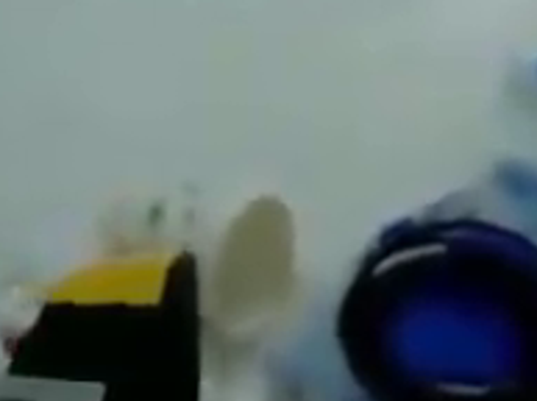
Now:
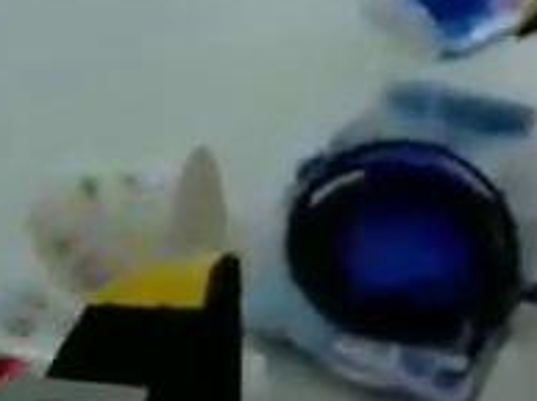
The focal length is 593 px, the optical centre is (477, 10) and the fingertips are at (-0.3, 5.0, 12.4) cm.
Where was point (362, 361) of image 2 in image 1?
out of view
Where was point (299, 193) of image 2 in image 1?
[371, 256]
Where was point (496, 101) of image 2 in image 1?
out of view
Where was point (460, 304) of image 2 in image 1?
out of view
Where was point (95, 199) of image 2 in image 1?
[159, 220]
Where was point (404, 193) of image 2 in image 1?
[476, 278]
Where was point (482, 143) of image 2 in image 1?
out of view
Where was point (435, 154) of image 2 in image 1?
[514, 241]
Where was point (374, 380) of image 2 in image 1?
out of view
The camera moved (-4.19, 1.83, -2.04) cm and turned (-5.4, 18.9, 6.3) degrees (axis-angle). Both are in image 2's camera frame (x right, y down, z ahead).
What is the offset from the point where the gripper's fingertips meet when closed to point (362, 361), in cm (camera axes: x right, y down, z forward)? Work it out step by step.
Same point in image 1: out of view, so can't triangulate
Depth by eye ≈ 20.1 cm
Right of the camera ≈ -4.6 cm
Down from the camera ≈ 13.9 cm
From the fingertips = (right, down, depth) - fingertips = (-4.6, 13.9, 20.1) - (-0.3, 5.0, 12.4) = (-4.3, 8.9, 7.7) cm
Would the fingertips close on that exact spot? no
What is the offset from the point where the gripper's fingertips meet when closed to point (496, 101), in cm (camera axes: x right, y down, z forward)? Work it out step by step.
Same point in image 1: out of view, so can't triangulate
Depth by eye ≈ 37.4 cm
Right of the camera = (x - centre x) · depth / focal length = (496 - 477) · 37.4 / 593 = 1.2 cm
Down from the camera = (y - centre y) · depth / focal length = (101 - 10) · 37.4 / 593 = 5.7 cm
From the fingertips = (right, down, depth) - fingertips = (1.2, 5.7, 37.4) - (-0.3, 5.0, 12.4) = (1.5, 0.7, 25.0) cm
Would the fingertips close on that exact spot? no
